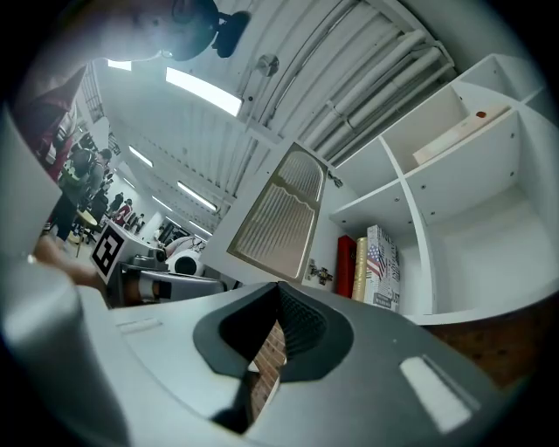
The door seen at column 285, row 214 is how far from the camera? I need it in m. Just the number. 0.397
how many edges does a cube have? a cube has 12 edges.
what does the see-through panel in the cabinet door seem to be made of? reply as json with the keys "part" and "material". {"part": "cabinet door panel", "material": "ribbed glass or clear plastic"}
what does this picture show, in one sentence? it's a wide fisheye view from a gripper facing a white shelf unit with some books in it, inside a large, brightly lit room with people in the background.
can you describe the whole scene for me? a gripper with dark fingertips is pointed toward a white cabinet with open shelves and a door with a ribbed, see-through panel. a few books stand in one of the compartments, and a person is leaning in at the top left. behind it all is a big room with long ceiling lights and more people in the background.
